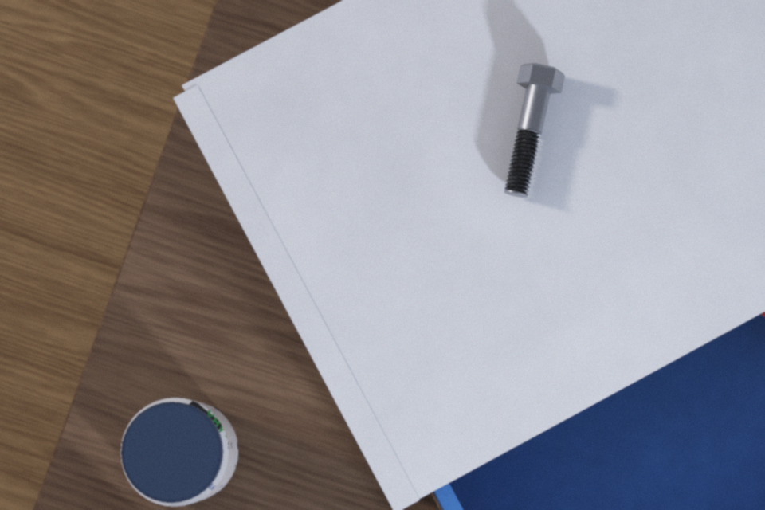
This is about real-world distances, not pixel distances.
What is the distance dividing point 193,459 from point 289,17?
336 mm

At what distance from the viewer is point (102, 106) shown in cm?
216.4

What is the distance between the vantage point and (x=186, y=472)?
1.21 m

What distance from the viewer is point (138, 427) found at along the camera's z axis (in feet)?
3.99

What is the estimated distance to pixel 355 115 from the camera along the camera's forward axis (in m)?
0.90

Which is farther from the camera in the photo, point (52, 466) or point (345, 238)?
point (52, 466)

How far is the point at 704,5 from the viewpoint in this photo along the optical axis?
0.91 m

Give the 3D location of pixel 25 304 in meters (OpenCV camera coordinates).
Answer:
(-0.402, 0.056, 2.141)

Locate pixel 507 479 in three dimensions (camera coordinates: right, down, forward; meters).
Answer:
(0.065, 0.117, 0.987)

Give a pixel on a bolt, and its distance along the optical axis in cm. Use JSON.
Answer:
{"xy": [531, 123], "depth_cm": 88.4}

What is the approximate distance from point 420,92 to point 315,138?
0.05m

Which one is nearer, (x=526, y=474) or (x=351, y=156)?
(x=351, y=156)

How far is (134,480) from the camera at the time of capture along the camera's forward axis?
121.4 cm

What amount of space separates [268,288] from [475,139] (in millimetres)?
463

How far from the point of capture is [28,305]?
7.025 ft

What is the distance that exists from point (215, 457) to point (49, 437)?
952mm

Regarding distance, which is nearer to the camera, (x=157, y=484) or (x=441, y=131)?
(x=441, y=131)

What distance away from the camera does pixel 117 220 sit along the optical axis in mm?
2151
